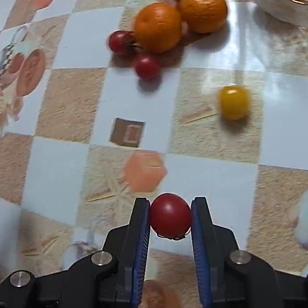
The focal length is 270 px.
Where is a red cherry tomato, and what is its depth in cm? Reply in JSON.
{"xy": [170, 215], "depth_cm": 11.2}
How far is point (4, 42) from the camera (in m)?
0.278
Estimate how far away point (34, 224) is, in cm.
20.5
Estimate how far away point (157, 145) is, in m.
0.189
